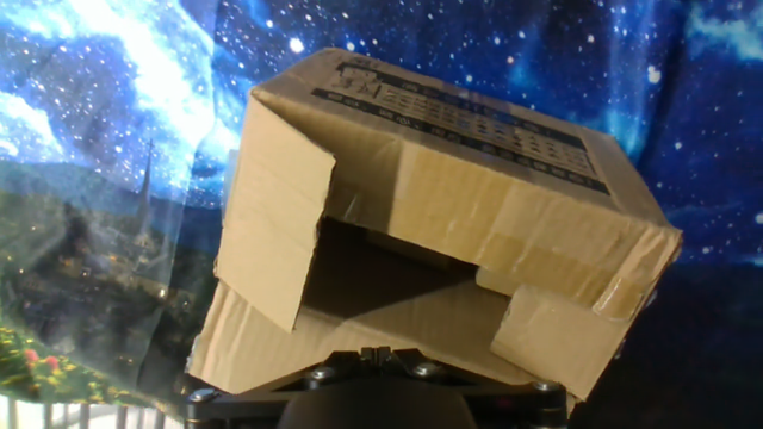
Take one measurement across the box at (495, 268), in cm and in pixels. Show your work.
Real span ≈ 20.7 cm
Endpoints: (227, 207), (643, 302)
Apparent span = √((643 - 227)² + (302 - 207)²) = 427 px
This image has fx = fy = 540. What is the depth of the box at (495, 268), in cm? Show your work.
Depth = focal length × real span / apparent span = 540 × 20.7 / 427 = 26.2 cm
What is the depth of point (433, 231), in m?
0.266
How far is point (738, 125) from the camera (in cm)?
35.3
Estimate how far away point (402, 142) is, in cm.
24.1
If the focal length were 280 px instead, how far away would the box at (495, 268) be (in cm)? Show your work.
Depth = focal length × real span / apparent span = 280 × 20.7 / 427 = 13.6 cm
